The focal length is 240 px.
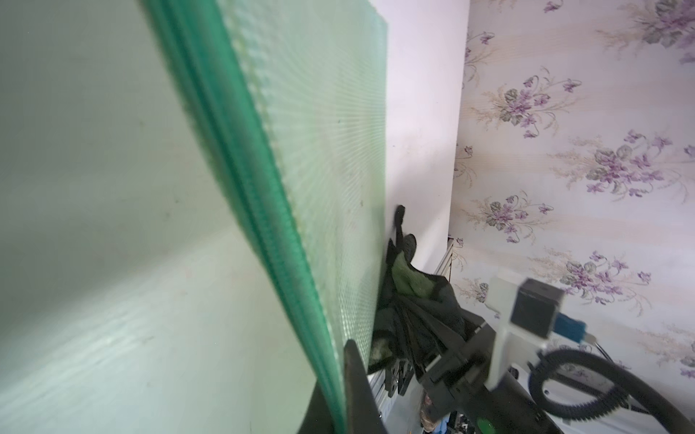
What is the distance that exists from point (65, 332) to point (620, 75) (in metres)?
0.749

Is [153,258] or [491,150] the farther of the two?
[491,150]

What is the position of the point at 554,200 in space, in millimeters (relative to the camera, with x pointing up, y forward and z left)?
(28, 545, -472)

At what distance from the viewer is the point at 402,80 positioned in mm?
271

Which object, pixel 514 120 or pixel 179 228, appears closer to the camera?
pixel 179 228

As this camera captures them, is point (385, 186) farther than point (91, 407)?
Yes

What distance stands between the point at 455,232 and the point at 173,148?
703mm

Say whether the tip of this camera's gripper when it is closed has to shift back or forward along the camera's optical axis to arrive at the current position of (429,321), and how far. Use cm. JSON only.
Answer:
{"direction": "forward", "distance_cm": 16.5}

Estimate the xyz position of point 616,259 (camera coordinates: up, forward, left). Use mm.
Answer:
(-92, 517, -582)

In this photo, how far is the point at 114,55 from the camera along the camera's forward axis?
0.080 meters

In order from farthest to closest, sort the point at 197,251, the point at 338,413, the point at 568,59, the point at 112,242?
the point at 568,59, the point at 197,251, the point at 112,242, the point at 338,413

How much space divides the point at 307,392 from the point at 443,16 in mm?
456

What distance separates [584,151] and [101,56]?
2.323 feet

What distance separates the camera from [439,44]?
0.350 metres

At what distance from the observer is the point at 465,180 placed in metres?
0.629

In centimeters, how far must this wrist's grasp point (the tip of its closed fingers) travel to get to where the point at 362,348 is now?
19.9

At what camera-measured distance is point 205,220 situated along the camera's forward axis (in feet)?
0.374

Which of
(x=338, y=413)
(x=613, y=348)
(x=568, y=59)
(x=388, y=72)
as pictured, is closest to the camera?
(x=338, y=413)

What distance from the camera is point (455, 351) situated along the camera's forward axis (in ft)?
0.776

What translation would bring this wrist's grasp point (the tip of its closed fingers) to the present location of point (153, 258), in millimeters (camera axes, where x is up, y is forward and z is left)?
(33, 4, 79)

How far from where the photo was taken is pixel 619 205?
0.490m

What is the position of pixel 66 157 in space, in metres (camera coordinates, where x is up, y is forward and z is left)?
(0.017, 0.076, 0.087)

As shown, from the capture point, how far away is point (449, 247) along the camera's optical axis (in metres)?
0.660

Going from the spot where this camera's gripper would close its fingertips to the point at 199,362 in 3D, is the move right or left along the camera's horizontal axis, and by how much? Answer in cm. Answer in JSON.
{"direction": "left", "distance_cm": 7.4}

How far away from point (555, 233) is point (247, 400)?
2.265ft

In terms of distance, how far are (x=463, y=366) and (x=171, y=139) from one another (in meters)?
0.281

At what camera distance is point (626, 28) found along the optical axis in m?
0.422
